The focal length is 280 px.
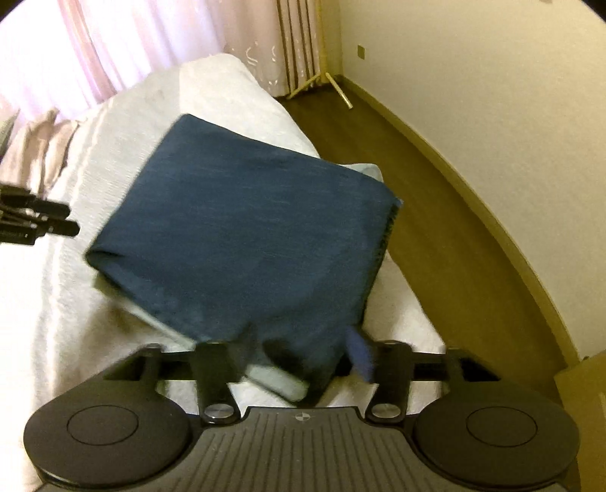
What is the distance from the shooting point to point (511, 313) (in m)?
0.837

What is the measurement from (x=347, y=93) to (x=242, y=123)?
4.874 feet

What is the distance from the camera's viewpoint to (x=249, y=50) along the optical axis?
1258mm

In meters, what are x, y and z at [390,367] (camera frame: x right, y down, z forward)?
(0.027, 0.033, 0.073)

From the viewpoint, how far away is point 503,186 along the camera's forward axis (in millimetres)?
869

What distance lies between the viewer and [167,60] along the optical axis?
105.8 cm

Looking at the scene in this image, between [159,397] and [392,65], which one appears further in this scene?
[392,65]

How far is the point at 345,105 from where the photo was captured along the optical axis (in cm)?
154.8

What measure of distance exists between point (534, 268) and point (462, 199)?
471 millimetres

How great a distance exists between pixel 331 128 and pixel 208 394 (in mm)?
1563

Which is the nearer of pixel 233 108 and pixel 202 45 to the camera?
pixel 233 108

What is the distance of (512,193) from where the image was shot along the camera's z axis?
837mm

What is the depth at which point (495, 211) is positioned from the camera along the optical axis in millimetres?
969

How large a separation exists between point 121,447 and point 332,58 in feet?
6.694

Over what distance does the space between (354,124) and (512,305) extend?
1.229 metres

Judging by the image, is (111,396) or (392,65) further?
(392,65)

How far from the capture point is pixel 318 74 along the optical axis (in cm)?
154.4

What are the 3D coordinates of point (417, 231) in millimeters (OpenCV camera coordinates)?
(490, -94, 1058)

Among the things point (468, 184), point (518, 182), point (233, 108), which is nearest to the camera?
point (233, 108)

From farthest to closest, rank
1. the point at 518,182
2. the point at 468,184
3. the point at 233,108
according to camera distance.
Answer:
the point at 468,184
the point at 518,182
the point at 233,108

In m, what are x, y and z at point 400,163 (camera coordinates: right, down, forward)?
(0.509, -0.449, 1.255)

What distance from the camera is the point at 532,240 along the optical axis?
31.81 inches

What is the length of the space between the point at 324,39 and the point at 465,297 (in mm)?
1658
